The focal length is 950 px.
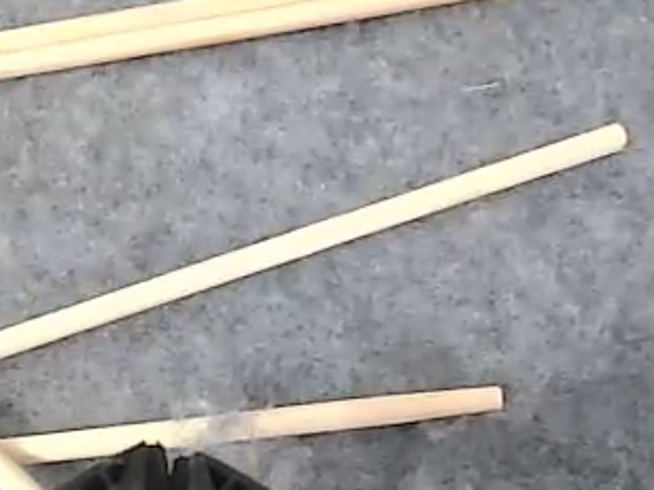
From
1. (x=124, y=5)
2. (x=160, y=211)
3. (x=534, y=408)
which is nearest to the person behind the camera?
(x=534, y=408)

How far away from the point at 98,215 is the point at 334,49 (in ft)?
0.21

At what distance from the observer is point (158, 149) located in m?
0.21

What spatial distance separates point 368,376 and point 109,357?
5.3 centimetres

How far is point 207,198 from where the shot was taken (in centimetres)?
20.5

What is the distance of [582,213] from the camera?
19.9 centimetres

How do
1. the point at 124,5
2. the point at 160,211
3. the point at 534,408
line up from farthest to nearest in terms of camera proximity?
the point at 124,5, the point at 160,211, the point at 534,408

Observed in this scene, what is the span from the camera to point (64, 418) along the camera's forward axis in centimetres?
18.7

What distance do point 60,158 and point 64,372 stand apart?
0.05 meters

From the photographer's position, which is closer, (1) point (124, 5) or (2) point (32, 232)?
(2) point (32, 232)

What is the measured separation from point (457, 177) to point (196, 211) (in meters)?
0.06

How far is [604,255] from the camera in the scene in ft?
0.64

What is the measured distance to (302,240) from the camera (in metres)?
0.20

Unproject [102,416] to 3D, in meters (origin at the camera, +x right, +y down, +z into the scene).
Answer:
(-0.045, 0.034, 0.187)

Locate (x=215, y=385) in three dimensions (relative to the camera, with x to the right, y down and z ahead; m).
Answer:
(-0.022, 0.028, 0.189)

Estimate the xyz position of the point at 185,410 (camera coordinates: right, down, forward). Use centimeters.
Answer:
(-2.8, 3.3, 18.7)

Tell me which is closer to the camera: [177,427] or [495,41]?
[177,427]

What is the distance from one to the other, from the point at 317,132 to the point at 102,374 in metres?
0.07

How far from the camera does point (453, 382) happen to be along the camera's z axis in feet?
0.61

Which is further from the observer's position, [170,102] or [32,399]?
[170,102]

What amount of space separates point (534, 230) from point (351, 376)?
48mm

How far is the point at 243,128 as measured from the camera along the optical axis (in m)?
0.21

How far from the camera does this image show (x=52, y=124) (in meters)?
0.21
